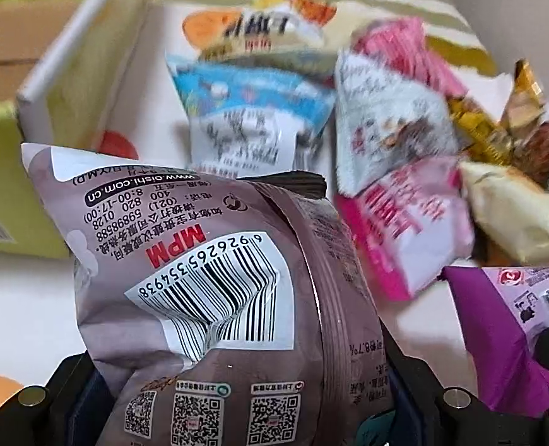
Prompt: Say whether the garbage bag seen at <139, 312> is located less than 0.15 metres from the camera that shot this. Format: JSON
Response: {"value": null}

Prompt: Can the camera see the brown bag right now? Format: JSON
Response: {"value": true}

